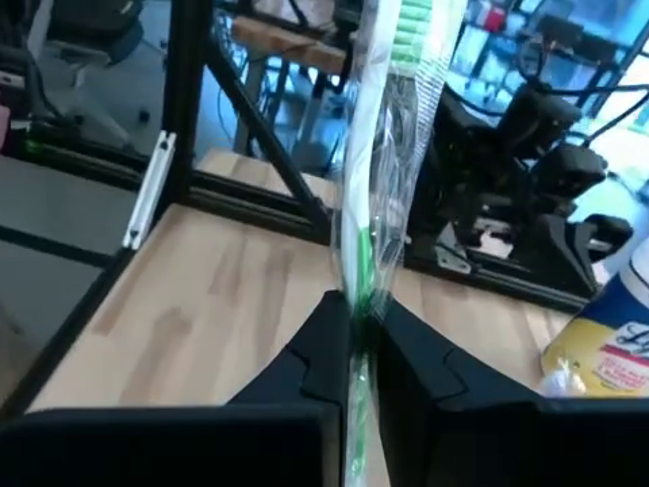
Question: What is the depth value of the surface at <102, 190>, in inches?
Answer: 24.1

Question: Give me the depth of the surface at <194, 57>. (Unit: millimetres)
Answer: 497

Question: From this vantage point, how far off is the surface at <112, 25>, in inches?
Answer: 70.5

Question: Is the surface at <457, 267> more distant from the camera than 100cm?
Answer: No.

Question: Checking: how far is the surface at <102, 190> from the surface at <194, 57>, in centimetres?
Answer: 24.2

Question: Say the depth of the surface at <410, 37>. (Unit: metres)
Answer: 0.098

